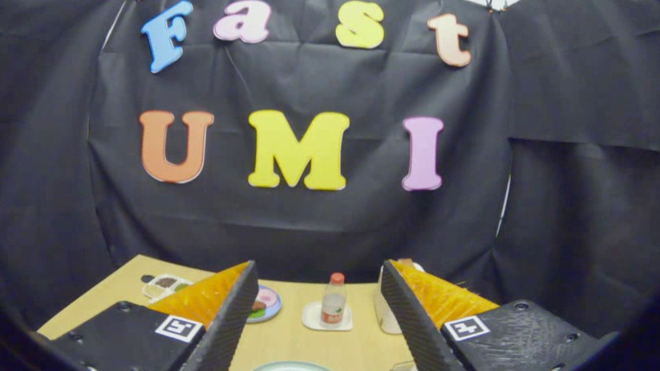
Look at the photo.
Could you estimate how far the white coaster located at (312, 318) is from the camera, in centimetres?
Close to 64.0 cm.
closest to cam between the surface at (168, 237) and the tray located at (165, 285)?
The tray located at (165, 285) sits closer.
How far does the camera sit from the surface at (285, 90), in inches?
It's about 32.3 in away.
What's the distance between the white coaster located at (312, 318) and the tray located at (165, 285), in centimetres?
It comes to 47.3 cm.
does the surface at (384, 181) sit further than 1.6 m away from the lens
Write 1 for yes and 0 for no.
0
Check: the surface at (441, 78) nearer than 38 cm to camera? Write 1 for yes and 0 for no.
0
